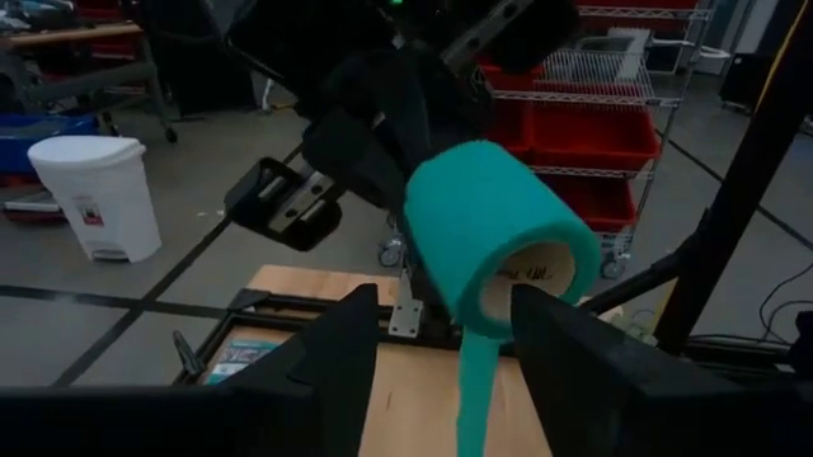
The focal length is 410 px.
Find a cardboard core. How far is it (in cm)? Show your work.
Position in the image: (540, 265)
Edge pixels: (481, 302), (571, 256)
Span in the image = √((571 − 481)² + (302 − 256)²) = 101 px
Actual span ≈ 2.9 cm
Distance from the camera = focal length × actual span / span in the image = 410 × 2.9 / 101 = 11.8 cm
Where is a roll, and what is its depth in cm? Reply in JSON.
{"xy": [501, 236], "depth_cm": 10.8}
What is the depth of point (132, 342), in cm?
171.0
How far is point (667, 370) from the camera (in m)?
0.062
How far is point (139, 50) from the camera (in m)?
3.404
